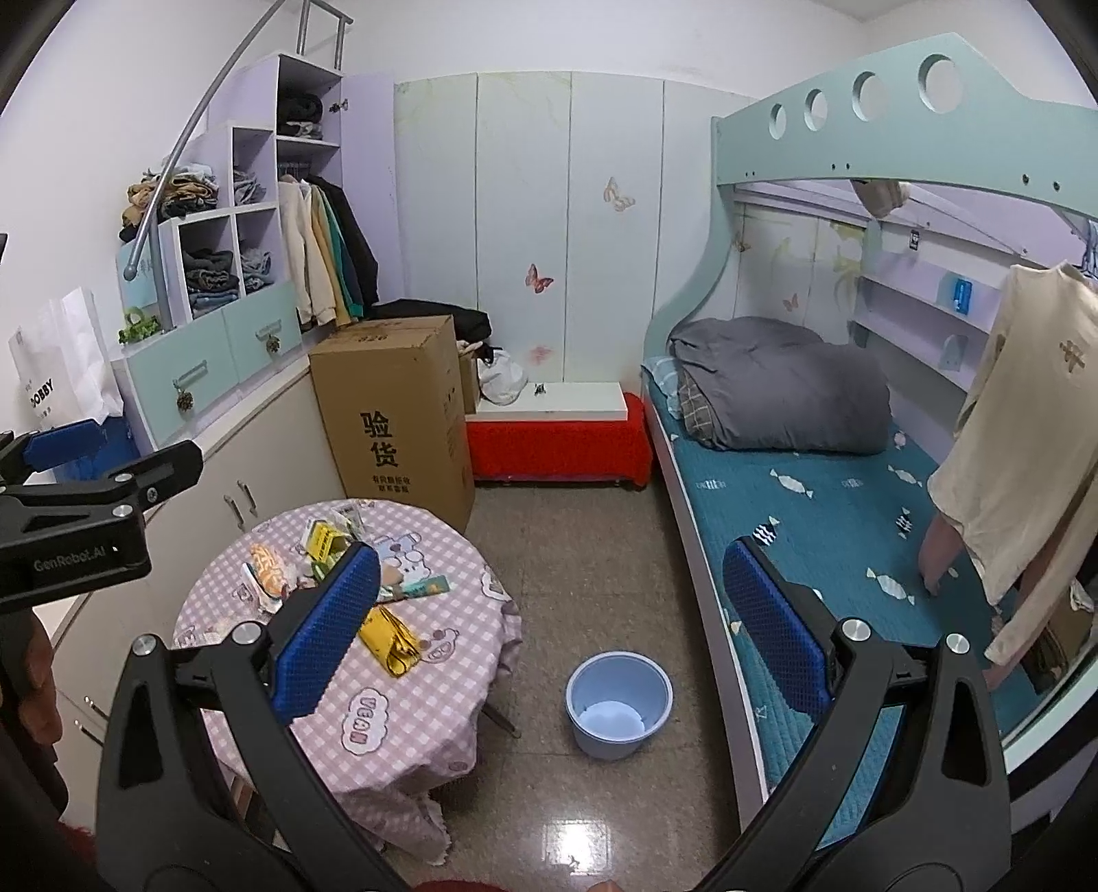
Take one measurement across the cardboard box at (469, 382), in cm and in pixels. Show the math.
Physical span ≈ 24.9 cm
Edge pixels: (467, 354), (473, 413)
Apparent span = √((473 - 467)² + (413 - 354)²) = 59 px
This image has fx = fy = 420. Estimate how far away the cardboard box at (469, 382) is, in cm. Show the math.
Distance from the camera = focal length × physical span / apparent span = 420 × 24.9 / 59 = 177.3 cm
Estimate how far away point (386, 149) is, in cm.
144.9
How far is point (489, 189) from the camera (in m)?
1.606
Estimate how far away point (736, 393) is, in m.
1.331
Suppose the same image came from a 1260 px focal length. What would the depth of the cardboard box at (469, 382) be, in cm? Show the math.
Distance from the camera = focal length × physical span / apparent span = 1260 × 24.9 / 59 = 531.8 cm
